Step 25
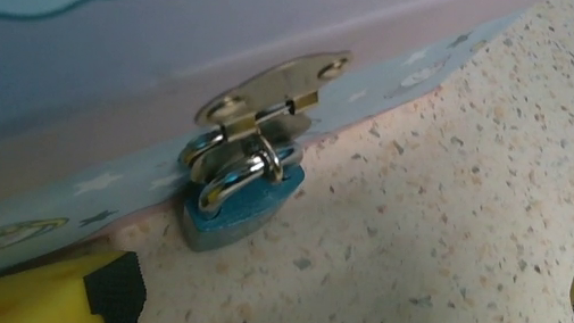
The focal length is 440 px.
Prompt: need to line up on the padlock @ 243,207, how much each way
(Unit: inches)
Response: left 0.9; up 0.5

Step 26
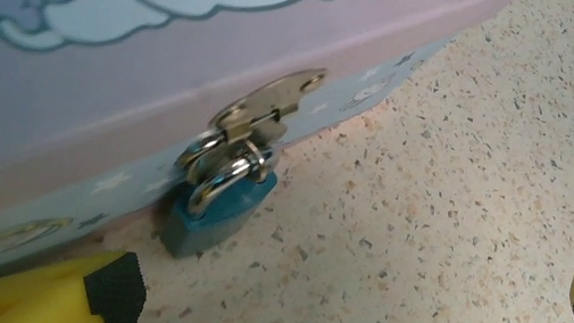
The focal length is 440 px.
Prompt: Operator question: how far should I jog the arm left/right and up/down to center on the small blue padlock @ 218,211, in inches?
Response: left 1.2; up 0.3

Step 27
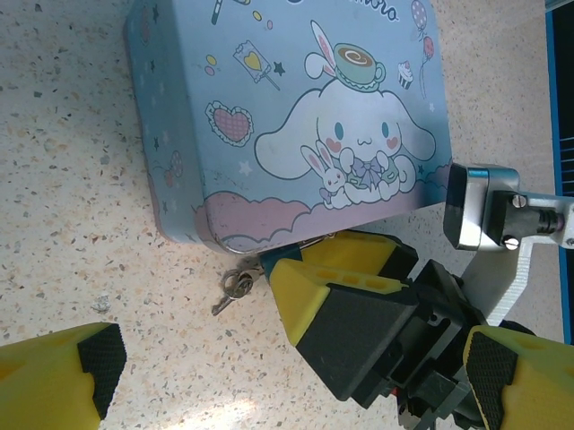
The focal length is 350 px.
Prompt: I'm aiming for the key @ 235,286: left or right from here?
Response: left

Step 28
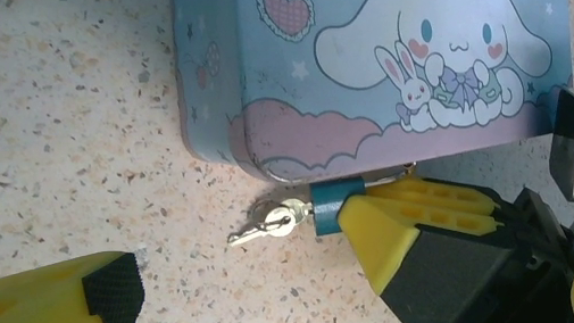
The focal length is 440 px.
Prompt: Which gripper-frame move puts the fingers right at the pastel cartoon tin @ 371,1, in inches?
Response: right 0.2; up 1.6; forward 3.1

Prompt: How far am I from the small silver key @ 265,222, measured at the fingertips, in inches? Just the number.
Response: 4.6

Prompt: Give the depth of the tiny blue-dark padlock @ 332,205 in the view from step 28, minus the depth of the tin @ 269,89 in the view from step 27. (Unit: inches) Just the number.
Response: 2.0

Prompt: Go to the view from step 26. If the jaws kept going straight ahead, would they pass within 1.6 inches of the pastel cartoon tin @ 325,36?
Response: no

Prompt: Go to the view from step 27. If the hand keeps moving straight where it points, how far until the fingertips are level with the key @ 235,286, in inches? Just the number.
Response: 4.0

